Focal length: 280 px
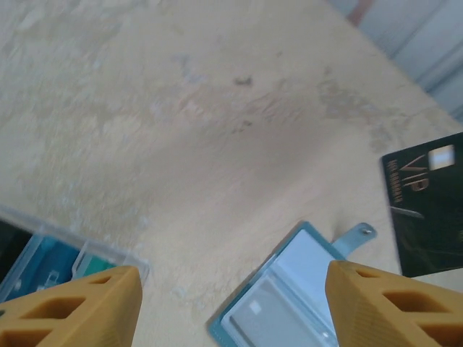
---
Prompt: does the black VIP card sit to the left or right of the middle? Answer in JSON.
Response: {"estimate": "right"}

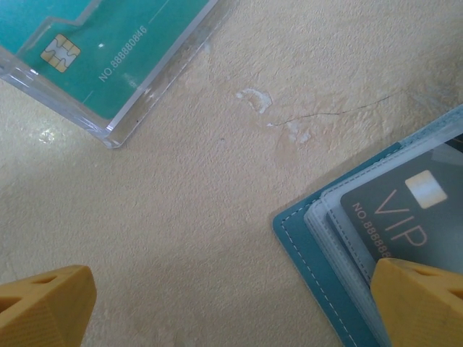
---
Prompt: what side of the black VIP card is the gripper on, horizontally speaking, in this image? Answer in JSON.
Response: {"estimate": "left"}

